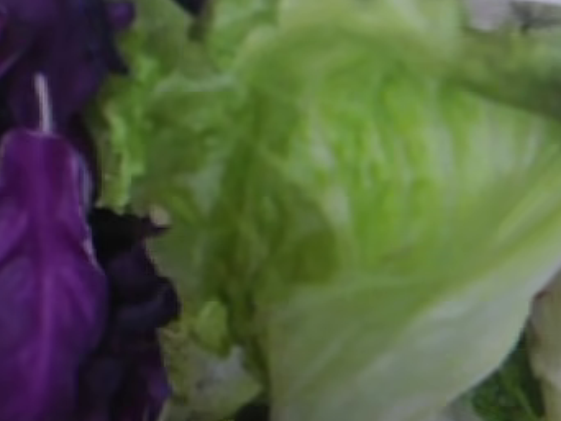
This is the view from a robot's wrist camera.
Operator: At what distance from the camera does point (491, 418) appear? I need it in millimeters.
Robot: Roughly 159 millimeters.
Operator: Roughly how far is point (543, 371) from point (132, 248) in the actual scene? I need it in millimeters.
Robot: About 82 millimeters, straight-line.
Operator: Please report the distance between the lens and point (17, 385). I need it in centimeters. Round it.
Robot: I'd estimate 16 centimeters.
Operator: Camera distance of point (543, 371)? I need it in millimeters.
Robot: About 148 millimeters.
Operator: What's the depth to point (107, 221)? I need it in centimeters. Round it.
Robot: Somewhere near 16 centimeters.
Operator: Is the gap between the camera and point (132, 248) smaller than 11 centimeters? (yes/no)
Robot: No.
